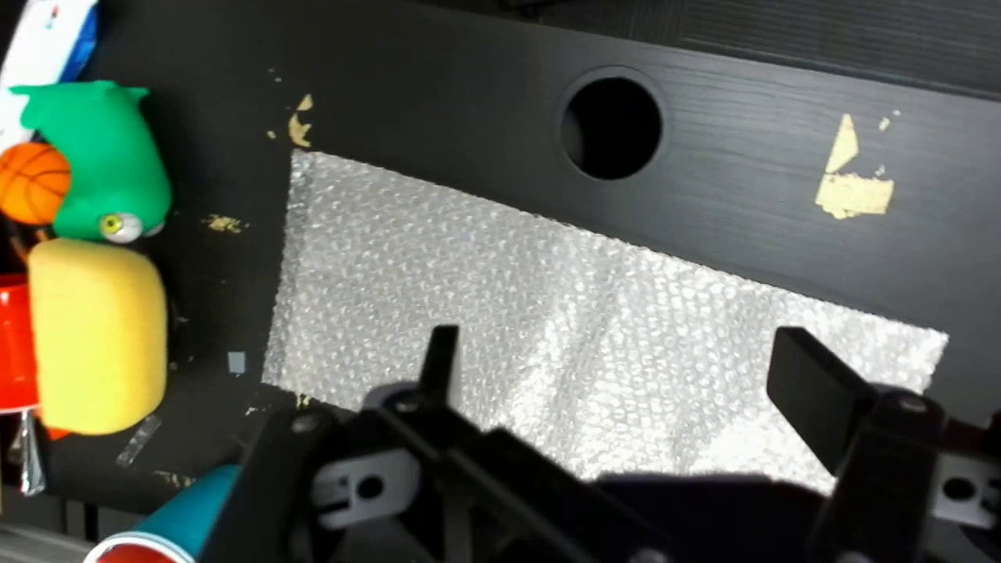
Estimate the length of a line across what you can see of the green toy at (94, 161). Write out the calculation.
True size ~ 11.6 cm
Endpoints: (77, 83), (113, 241)
Size in pixels = sqrt((113 - 77)**2 + (241 - 83)**2) = 162 px
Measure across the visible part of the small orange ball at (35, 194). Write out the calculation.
True size ~ 6.1 cm
Endpoints: (35, 143), (35, 224)
Size in pixels = 224 - 143 = 81 px
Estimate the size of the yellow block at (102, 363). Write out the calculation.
True size ~ 15.1 cm
Endpoints: (93, 242), (108, 432)
Size in pixels = sqrt((108 - 93)**2 + (432 - 242)**2) = 191 px
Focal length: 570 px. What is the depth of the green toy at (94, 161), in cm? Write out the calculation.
Depth = focal length * true size / size in pixels = 570 * 11.6 / 162 = 40.8 cm
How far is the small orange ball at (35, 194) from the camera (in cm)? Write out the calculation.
Depth = focal length * true size / size in pixels = 570 * 6.1 / 81 = 42.9 cm
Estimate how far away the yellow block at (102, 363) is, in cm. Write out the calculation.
Depth = focal length * true size / size in pixels = 570 * 15.1 / 191 = 45.1 cm
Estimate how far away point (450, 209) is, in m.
0.449
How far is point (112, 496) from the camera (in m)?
0.571
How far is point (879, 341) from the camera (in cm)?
44.3
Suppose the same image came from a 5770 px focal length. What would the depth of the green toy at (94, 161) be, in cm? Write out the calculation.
Depth = focal length * true size / size in pixels = 5770 * 11.6 / 162 = 413.2 cm
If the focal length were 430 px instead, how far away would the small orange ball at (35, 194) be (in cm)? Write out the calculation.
Depth = focal length * true size / size in pixels = 430 * 6.1 / 81 = 32.4 cm
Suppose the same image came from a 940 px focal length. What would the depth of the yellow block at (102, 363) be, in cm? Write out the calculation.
Depth = focal length * true size / size in pixels = 940 * 15.1 / 191 = 74.3 cm
